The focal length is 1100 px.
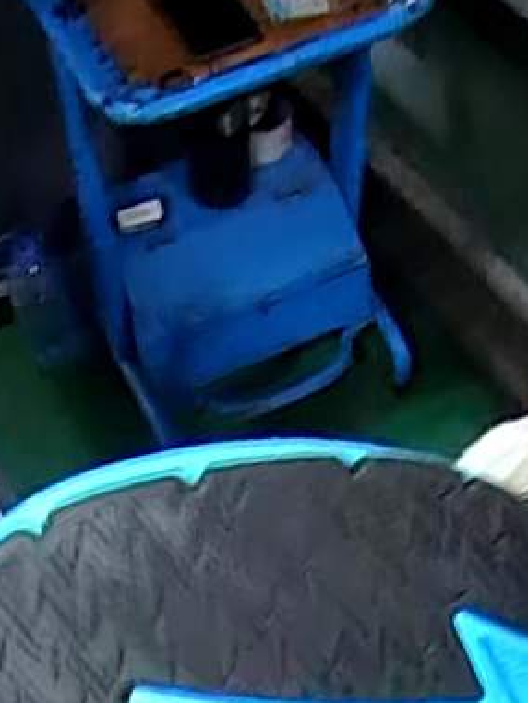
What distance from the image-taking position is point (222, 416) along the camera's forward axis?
5.180 feet

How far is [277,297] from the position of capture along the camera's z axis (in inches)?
60.45

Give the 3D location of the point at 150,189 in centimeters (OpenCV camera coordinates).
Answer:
(-15.1, -21.2, 149.8)

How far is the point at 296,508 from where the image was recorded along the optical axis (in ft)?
0.679

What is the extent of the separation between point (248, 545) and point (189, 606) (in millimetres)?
17

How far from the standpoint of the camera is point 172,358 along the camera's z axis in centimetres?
154.1

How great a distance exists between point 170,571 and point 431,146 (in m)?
1.392

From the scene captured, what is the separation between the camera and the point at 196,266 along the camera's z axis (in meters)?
1.534

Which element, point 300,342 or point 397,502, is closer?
point 397,502

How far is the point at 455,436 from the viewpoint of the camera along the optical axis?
5.271 feet

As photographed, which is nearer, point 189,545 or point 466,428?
point 189,545

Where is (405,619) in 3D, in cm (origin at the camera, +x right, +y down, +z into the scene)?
(2.9, 5.4, 21.9)

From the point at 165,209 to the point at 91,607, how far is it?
1.328 meters

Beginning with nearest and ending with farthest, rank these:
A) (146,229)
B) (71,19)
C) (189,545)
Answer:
(189,545) → (71,19) → (146,229)

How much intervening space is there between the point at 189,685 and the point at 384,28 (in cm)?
103.4

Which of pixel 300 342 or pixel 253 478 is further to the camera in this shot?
pixel 300 342

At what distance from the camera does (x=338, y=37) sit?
1.126m

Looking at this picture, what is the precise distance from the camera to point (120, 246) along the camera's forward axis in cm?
148.8

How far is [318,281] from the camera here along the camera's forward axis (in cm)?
152.3

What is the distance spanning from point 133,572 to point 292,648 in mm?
35

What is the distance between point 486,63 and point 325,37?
0.514m

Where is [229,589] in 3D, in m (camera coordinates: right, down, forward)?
(-0.006, 0.046, 0.208)

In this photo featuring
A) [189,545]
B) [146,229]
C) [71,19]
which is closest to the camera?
[189,545]
